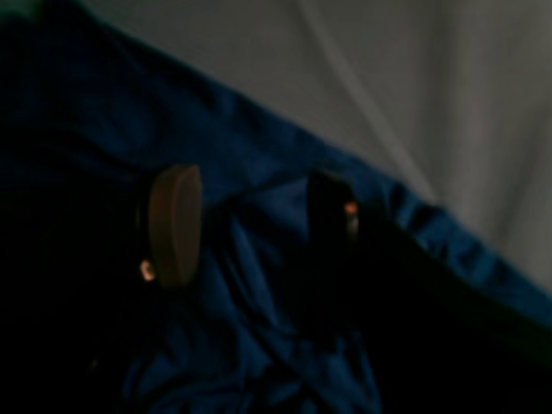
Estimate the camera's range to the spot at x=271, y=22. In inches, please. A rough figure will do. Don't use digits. Nine inches
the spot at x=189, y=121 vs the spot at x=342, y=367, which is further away The spot at x=189, y=121
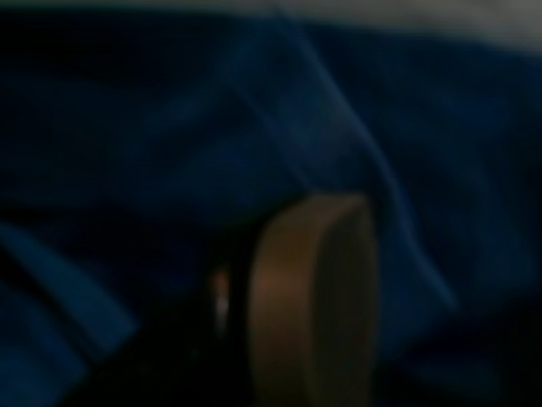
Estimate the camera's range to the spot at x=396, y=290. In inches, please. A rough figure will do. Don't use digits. Seven inches
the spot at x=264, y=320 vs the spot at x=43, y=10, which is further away The spot at x=43, y=10
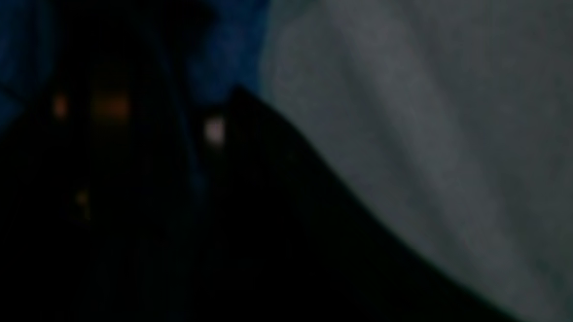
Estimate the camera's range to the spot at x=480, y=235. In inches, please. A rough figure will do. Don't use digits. Four inches
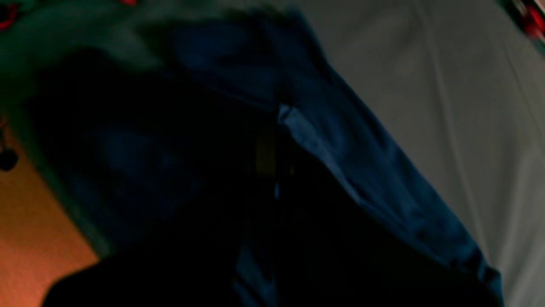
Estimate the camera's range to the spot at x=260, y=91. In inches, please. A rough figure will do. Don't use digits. Nine inches
